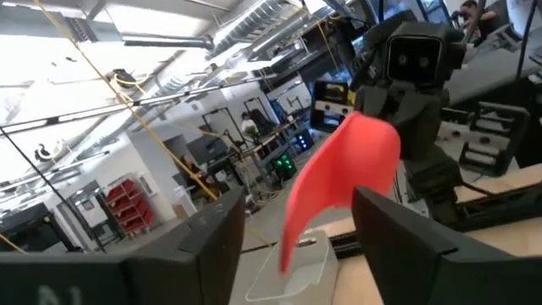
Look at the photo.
How far back from the lens is the spot at 226,207? Measure in cm.
Roughly 8.6 centimetres from the viewpoint.
is the spot at 200,268 more distant from the lens than the spot at 198,127
Yes or no?
No
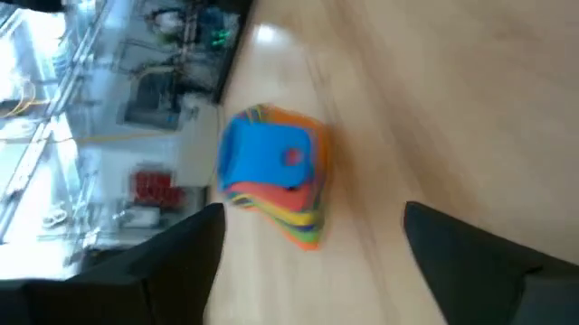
How far back from the lens is the blue cup seen at 267,154? Measure in cm.
Roughly 18.2 centimetres from the viewpoint.
is the spot at 437,33 more distant from the lens than the spot at 365,108
Yes or no?
No
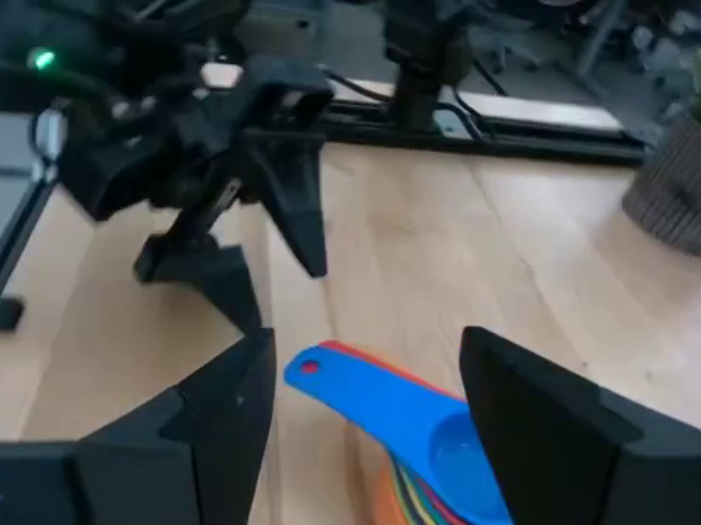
How far back from the lens is the spot at 9,273? Measure in cm.
Roughly 31.4 centimetres from the viewpoint.
is the blue handle seen at 361,393 more distant from the lens than the spot at 286,401
Yes or no?
No
